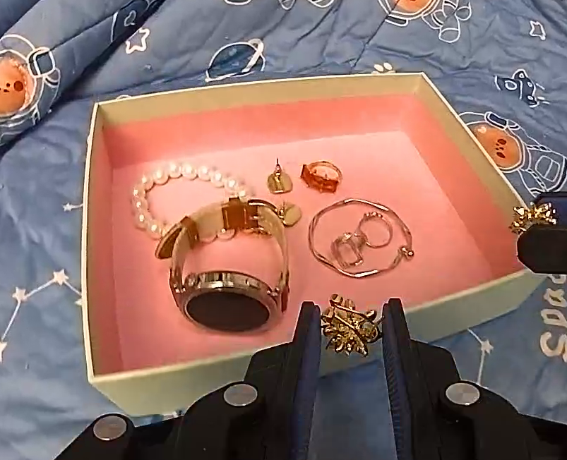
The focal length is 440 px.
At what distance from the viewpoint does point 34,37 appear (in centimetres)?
22.8

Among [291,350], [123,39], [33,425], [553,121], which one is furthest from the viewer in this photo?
[553,121]

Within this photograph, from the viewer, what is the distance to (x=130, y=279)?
0.662ft

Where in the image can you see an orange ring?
[321,176]

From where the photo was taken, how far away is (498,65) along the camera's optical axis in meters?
0.350

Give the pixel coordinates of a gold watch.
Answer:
(228,282)

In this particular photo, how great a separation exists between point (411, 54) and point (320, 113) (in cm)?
14.0

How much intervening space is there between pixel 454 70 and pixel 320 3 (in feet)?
0.450

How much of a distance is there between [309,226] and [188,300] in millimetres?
87

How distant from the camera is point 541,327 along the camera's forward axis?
0.196 metres

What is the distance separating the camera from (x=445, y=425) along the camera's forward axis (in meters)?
0.072

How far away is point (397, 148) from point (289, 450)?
0.770 ft

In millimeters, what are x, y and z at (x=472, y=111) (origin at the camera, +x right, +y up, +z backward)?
(147, 93, -306)

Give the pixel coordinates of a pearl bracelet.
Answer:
[172,184]

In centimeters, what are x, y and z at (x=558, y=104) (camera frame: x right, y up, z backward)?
(25.3, 11.5, -33.0)

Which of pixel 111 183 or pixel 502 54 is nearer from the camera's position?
pixel 111 183

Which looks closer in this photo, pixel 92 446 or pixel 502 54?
pixel 92 446

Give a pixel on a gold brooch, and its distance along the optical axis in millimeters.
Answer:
(347,325), 127 millimeters

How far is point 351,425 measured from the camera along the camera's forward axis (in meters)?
0.165

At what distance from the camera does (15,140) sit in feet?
0.800

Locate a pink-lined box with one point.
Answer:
[128,360]

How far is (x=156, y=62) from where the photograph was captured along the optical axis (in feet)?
0.950
